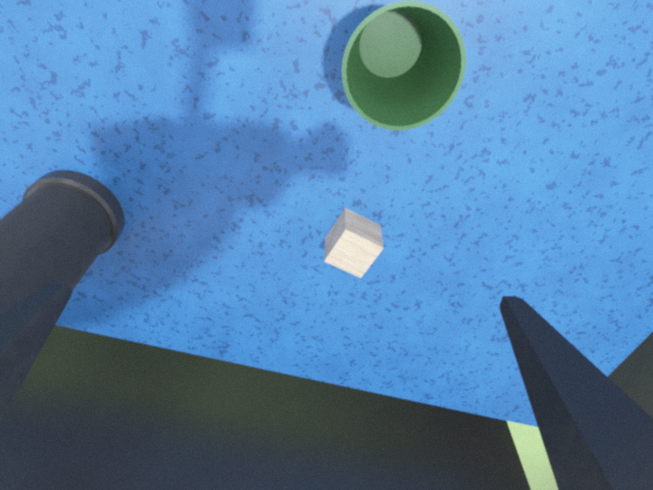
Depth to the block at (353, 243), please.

16.2 inches

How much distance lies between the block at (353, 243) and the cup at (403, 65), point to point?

6.2 inches

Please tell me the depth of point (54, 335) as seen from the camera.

25.1 inches

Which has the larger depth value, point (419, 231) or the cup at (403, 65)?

point (419, 231)

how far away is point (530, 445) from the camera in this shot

83.5 inches

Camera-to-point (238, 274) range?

19.2 inches

